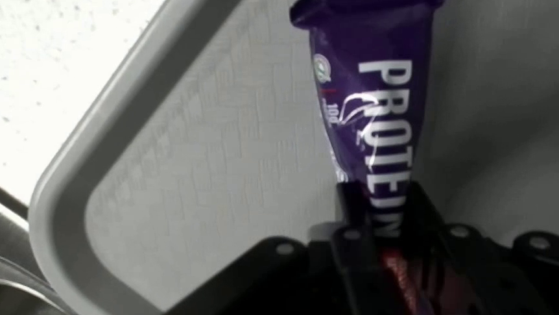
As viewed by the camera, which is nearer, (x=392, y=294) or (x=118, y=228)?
(x=392, y=294)

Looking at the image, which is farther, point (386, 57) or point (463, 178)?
point (463, 178)

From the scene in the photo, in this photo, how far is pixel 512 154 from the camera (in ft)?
0.65

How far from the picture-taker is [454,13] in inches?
7.13

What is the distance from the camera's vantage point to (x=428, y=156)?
20.4cm

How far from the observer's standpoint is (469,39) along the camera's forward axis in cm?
18.4

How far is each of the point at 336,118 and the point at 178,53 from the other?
3.19 inches

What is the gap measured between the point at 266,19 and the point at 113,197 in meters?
0.12

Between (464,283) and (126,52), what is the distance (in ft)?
0.55

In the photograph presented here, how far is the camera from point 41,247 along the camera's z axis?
23.0 cm

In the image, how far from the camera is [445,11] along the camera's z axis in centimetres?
18.1

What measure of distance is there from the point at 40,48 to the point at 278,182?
12.1 cm

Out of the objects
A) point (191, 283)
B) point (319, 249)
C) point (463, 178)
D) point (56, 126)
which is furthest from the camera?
point (191, 283)

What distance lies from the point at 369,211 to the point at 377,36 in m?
0.06

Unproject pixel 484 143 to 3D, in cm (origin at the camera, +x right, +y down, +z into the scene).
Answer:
(8.7, -0.6, 19.8)

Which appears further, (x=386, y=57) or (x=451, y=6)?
(x=451, y=6)

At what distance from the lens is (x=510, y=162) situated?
7.85 inches

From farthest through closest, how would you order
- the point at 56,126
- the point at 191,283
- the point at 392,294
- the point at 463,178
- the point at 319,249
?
1. the point at 191,283
2. the point at 56,126
3. the point at 463,178
4. the point at 319,249
5. the point at 392,294

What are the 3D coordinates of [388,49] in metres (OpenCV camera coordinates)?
(0.031, -0.031, 0.136)

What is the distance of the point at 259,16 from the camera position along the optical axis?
7.56 inches

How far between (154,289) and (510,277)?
19.6cm

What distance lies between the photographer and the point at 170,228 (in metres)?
0.24

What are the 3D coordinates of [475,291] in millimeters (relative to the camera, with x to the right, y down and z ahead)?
(40, 27, 95)
